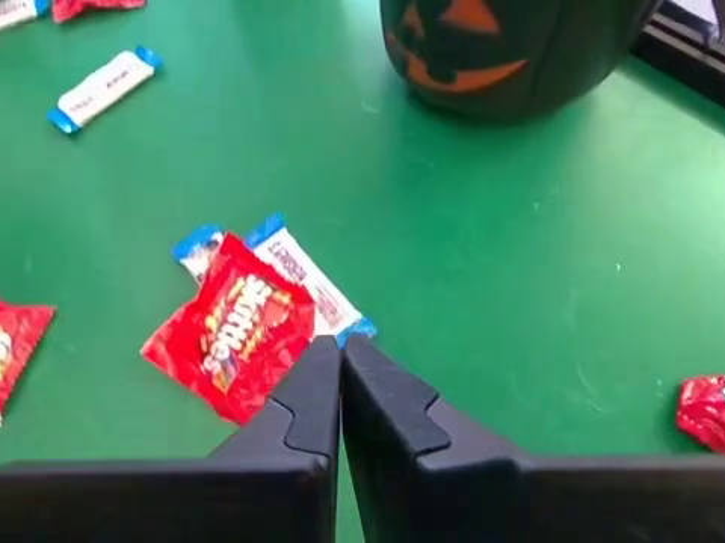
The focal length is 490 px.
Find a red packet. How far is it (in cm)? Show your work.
Pixel: (231, 323)
Endpoints: (188, 388), (277, 268)
Size in the image = √((277 - 188)² + (388 - 268)²) = 149 px
Actual size ≈ 7.8 cm
Depth = focal length × actual size / size in the image = 490 × 7.8 / 149 = 25.7 cm
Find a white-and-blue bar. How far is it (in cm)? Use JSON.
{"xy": [311, 282], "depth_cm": 27.2}
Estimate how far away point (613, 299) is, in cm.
25.3
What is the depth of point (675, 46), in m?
0.307
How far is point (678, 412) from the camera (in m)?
0.220
